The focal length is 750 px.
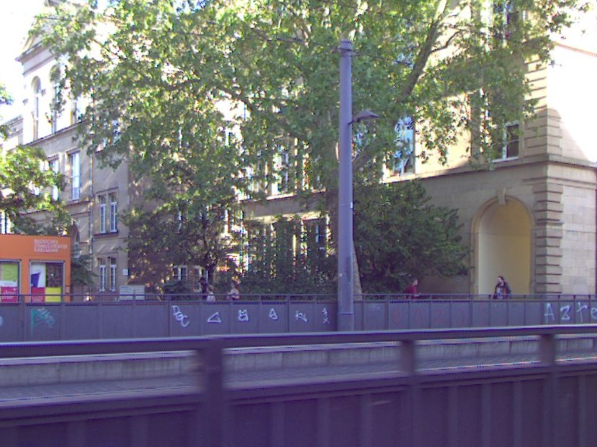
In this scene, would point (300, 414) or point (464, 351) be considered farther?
point (464, 351)

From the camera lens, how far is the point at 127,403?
27.8 ft

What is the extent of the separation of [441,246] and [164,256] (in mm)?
16226

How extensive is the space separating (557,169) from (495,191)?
7.91ft

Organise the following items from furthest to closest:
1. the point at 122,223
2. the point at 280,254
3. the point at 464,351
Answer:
1. the point at 122,223
2. the point at 280,254
3. the point at 464,351

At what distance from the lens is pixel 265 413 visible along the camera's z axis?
811cm

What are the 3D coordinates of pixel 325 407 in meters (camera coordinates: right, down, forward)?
(0.29, 2.05, 8.64)

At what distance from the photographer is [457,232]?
34.0 meters

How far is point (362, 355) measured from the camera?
1390 centimetres

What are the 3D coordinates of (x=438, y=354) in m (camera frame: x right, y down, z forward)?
(2.72, 2.50, 15.20)

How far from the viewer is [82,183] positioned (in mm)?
44095

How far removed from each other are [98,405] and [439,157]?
28.5 metres

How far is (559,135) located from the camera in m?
32.2

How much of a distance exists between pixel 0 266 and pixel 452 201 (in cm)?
1973

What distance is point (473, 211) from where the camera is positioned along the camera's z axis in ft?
110

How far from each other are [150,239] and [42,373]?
89.1 ft

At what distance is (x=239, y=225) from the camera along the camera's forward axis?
39.4 m

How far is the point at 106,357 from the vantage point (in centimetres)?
1069

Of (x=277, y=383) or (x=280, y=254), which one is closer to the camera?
(x=277, y=383)

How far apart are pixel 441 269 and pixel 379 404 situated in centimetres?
2430

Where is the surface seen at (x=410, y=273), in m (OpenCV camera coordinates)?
(5.03, 2.29, 35.62)

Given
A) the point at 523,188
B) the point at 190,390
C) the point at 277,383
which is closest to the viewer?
the point at 190,390

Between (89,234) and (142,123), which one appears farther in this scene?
(89,234)
